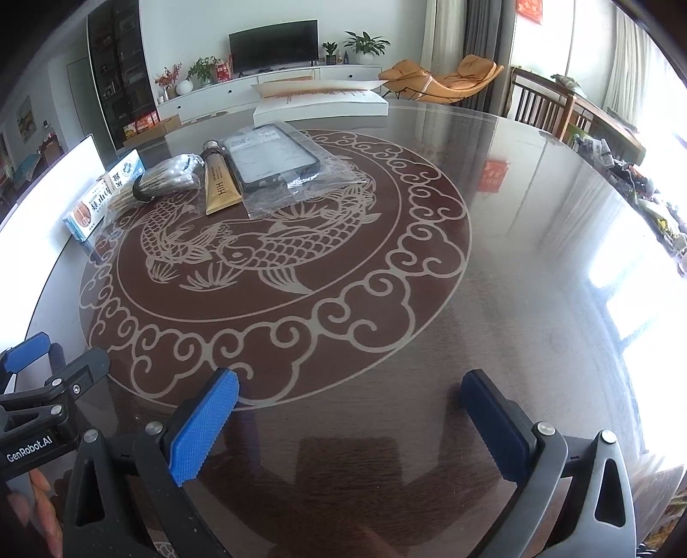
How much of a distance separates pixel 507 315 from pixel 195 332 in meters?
0.173

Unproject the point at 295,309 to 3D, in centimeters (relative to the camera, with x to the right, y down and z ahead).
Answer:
(-2.7, 0.7, 13.3)

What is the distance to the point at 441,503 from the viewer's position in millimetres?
78

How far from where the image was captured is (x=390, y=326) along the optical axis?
0.128 metres

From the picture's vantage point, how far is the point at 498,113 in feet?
5.208

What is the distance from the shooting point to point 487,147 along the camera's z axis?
280mm

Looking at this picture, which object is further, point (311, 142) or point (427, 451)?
point (311, 142)

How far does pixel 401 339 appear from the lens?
123 mm

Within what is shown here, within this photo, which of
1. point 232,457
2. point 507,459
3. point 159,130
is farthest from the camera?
point 159,130

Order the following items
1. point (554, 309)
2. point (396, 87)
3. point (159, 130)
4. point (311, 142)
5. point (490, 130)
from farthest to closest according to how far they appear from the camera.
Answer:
point (159, 130)
point (396, 87)
point (490, 130)
point (311, 142)
point (554, 309)

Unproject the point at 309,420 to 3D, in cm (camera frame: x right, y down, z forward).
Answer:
(-1.6, 5.3, 10.1)

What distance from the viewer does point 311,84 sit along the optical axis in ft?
1.058

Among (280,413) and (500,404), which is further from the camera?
(280,413)

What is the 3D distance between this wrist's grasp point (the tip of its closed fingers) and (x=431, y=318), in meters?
0.048

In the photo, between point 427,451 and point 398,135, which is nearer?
point 427,451

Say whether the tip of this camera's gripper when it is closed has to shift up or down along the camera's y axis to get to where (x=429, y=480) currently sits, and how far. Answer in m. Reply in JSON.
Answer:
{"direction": "down", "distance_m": 0.039}

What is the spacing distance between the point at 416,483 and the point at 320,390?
5.8 cm

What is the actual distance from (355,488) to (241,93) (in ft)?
9.533

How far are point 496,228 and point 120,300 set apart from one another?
0.283 meters

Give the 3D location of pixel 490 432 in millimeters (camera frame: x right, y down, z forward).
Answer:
(52, 50, 77)

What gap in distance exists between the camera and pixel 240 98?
1913 millimetres

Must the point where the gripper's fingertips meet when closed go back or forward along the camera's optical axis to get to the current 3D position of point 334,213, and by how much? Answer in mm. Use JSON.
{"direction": "forward", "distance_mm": 51}

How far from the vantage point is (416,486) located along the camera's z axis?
84 millimetres

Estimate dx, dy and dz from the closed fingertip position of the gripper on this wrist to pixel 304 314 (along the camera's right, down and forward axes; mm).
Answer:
(-23, -27, 3)

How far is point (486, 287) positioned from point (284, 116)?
0.352 meters

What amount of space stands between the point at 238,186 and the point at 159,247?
8.3 centimetres

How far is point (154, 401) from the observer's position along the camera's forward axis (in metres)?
0.100
